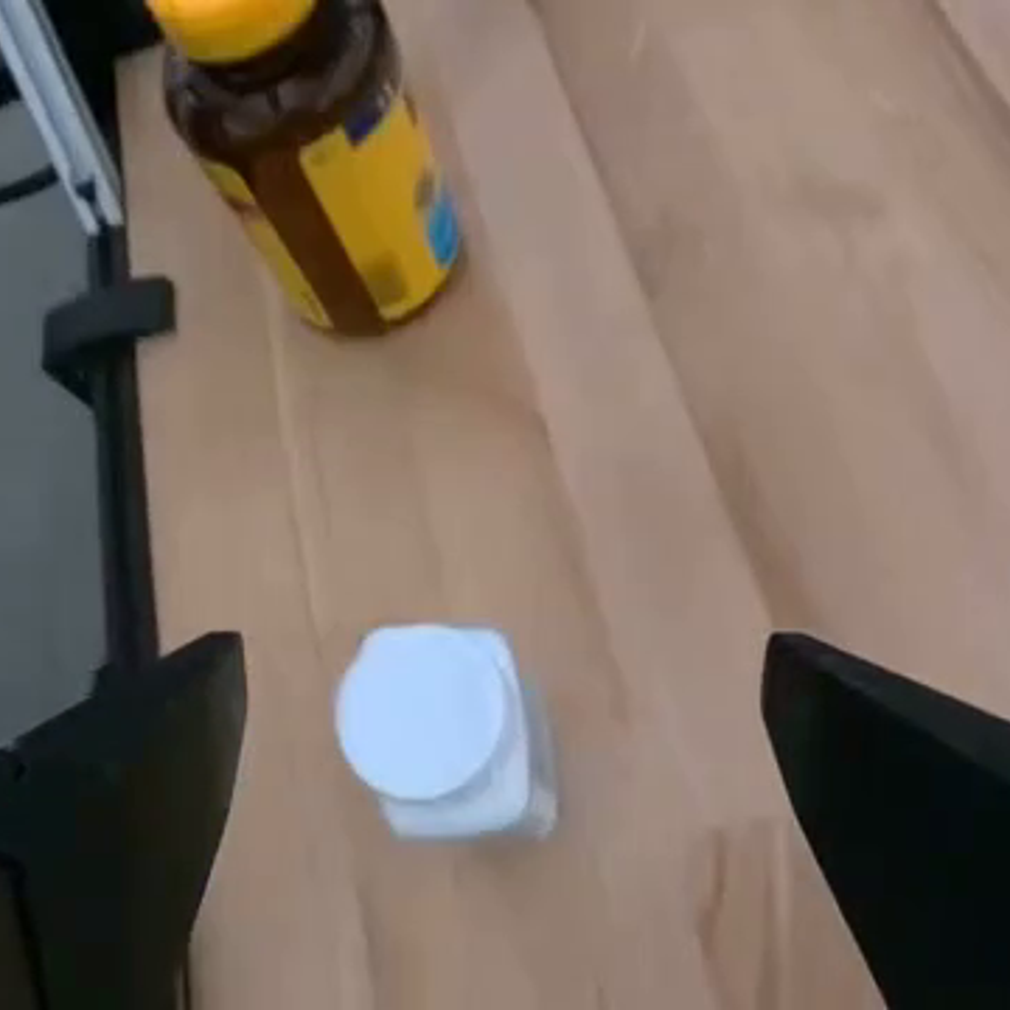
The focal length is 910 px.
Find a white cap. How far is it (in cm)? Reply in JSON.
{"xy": [425, 688], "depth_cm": 20.3}
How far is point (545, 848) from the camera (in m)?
0.261
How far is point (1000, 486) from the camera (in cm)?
26.7
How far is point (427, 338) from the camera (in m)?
0.342
